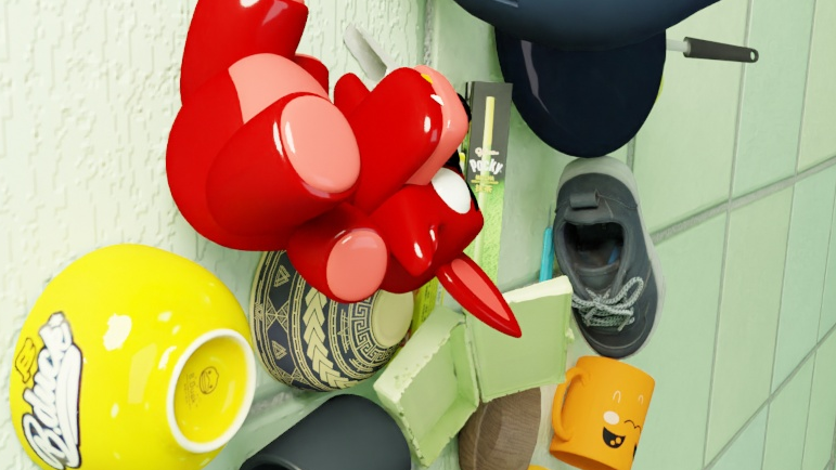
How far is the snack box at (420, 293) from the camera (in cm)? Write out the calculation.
Edge pixels: (461, 169), (377, 341)
Actual size across the line of sight ≈ 12.7 cm
Size in pixels = √((461 - 377)² + (341 - 169)²) = 191 px
Focal length ≈ 990 px
Distance from the camera = focal length × actual size / size in pixels = 990 × 12.7 / 191 = 65.8 cm
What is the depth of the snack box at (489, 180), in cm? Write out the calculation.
Edge pixels: (494, 82), (490, 279)
Actual size across the line of sight ≈ 13.8 cm
Size in pixels = √((494 - 490)² + (279 - 82)²) = 197 px
Distance from the camera = focal length × actual size / size in pixels = 990 × 13.8 / 197 = 69.4 cm
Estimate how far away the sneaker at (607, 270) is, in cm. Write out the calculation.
Edge pixels: (576, 159), (634, 354)
Actual size across the line of sight ≈ 17.8 cm
Size in pixels = √((634 - 576)² + (354 - 159)²) = 203 px
Distance from the camera = focal length × actual size / size in pixels = 990 × 17.8 / 203 = 86.8 cm
